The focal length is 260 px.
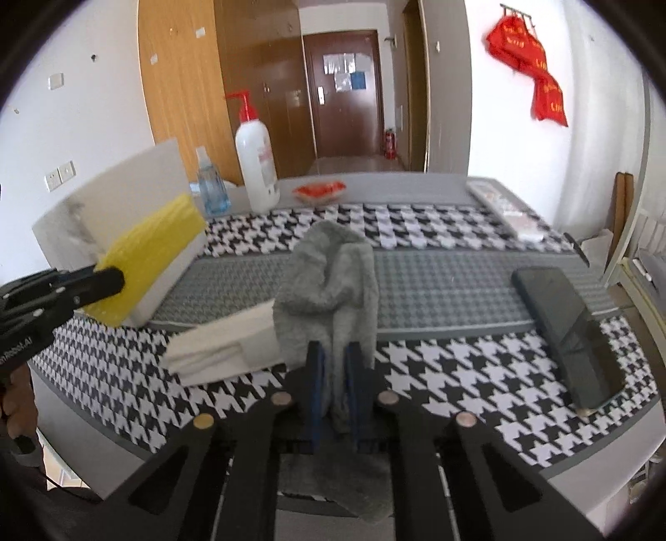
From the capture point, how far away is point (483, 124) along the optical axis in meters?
0.915

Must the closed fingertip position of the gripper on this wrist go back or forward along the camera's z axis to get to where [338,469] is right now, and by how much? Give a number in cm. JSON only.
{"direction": "back", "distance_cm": 4.0}

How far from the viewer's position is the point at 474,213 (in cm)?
33.1

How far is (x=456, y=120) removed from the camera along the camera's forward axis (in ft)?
3.616

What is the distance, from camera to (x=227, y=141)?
1.198m

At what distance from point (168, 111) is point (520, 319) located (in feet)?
5.889

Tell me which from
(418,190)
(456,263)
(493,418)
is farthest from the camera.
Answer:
(418,190)

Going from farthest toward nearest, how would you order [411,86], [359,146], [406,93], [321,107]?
[359,146], [321,107], [406,93], [411,86]

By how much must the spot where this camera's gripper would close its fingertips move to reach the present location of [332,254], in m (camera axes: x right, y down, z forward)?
(-0.002, -0.053, 0.021)

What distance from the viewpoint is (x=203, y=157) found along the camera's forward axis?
35.4 cm

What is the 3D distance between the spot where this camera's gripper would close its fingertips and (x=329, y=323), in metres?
0.018

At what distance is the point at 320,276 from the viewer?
5.74 inches

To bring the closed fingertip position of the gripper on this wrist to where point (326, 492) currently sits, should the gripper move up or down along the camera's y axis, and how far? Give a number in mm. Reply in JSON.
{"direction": "down", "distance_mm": 55}

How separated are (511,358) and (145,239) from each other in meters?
0.270

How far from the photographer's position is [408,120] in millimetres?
2281

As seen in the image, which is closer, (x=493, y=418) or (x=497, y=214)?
(x=493, y=418)

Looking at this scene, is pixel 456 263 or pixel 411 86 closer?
pixel 456 263

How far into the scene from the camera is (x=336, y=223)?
0.499 feet

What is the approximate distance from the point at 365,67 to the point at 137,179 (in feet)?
12.404

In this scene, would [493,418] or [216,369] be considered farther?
[216,369]

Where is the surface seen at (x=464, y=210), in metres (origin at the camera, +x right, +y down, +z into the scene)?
(0.198, -0.110, 0.339)

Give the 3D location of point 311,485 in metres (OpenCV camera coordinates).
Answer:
(-0.009, 0.088, 0.085)

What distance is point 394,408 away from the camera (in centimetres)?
7.1

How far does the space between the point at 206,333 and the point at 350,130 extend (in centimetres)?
381.1

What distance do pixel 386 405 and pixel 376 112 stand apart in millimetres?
3891

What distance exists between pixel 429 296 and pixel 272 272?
160 mm

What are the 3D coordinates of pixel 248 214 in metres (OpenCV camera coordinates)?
(-0.138, -0.112, 0.390)
